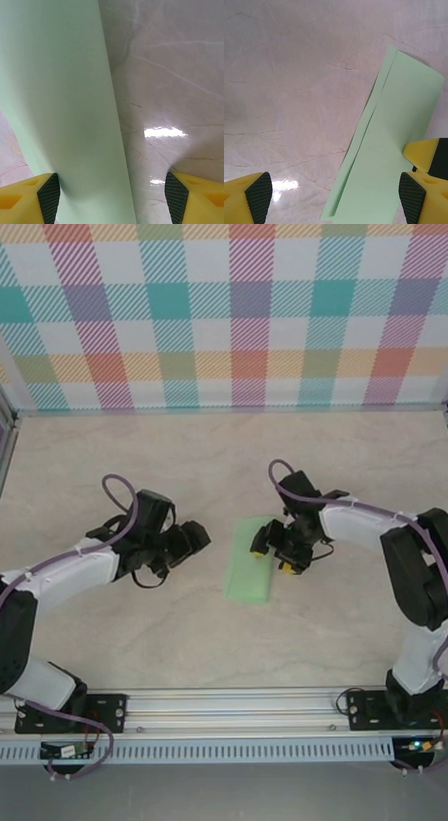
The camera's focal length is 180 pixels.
Identify whether the end effector should move up or down in the wrist image to point at the sheet @ 55,93.
up
Relative to the hand, does the sheet @ 55,93 fall on the left or right?
left
How much does the wrist need to advance for the fingertips to be even with the sheet @ 55,93? Report lengths in millimeters.
19
